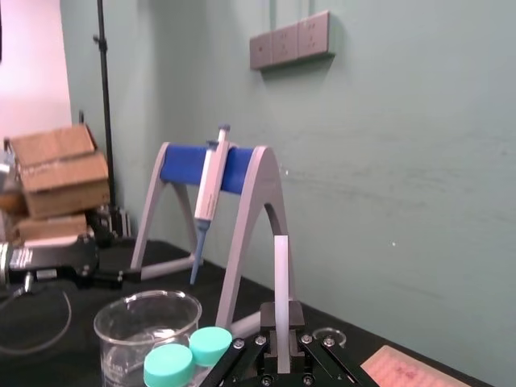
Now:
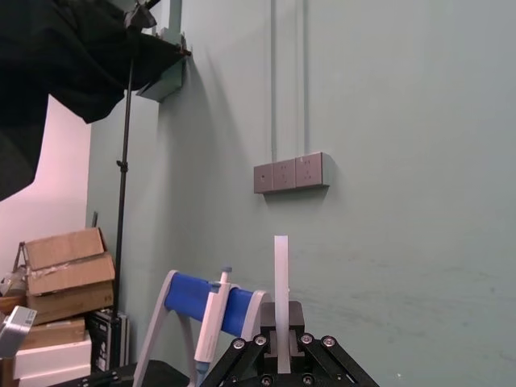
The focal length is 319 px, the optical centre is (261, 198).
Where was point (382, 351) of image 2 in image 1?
[380, 223]
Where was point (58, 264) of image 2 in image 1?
[49, 161]
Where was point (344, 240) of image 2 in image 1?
[348, 115]
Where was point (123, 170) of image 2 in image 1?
[102, 49]
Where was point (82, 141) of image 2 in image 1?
[54, 29]
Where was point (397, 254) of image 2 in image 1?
[405, 125]
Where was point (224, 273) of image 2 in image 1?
[222, 132]
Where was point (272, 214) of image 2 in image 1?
[271, 93]
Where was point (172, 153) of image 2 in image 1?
[157, 34]
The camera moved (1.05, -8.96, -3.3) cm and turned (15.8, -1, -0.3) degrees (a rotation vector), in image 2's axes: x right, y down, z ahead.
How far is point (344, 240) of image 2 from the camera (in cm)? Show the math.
Same point in image 1: (348, 115)
Lens distortion: small
Without the rotation = (348, 115) rotated by (-15.8, 1, 0.3) degrees = (351, 205)
Disparity in y = 205 - 240 = -35 px
Pixels from centre = 205 - 198 = 7 px
Depth = (focal length * move down - pixels from centre * move ahead) / disparity = (319 * (-8.96) - 7 * (-3.3)) / (-35) = (-2858.24 - (-23.1)) / (-35) = -2835.14 / (-35) = 81.0 cm
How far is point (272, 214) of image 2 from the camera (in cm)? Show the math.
Same point in image 1: (271, 93)
Lens distortion: small
Without the rotation = (271, 93) rotated by (-15.8, 1, 0.3) degrees = (276, 185)
Disparity in y = 185 - 214 = -29 px
Pixels from centre = 185 - 198 = -13 px
Depth = (focal length * move down - pixels from centre * move ahead) / disparity = (319 * (-8.96) - (-13) * (-3.3)) / (-29) = (-2858.24 - 42.9) / (-29) = -2901.14 / (-29) = 100.0 cm
